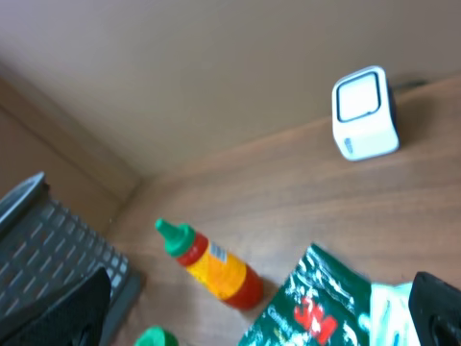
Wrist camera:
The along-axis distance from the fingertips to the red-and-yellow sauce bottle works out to 23 centimetres.
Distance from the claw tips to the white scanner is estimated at 43 centimetres.
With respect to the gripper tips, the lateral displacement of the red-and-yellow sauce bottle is 6 centimetres to the left.
